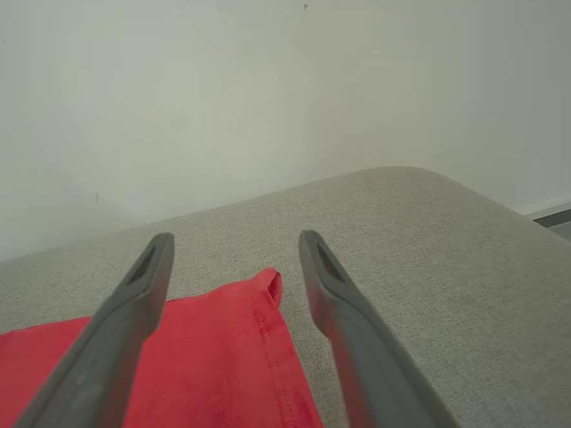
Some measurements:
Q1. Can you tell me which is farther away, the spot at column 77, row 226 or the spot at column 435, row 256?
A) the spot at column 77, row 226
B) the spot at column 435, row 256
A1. A)

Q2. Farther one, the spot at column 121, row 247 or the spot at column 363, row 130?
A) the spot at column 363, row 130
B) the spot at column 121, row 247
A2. A)

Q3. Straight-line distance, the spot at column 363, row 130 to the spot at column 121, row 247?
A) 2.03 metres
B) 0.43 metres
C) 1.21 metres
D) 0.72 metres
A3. B)

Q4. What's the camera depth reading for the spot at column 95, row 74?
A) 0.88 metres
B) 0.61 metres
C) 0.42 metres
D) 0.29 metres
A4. C)

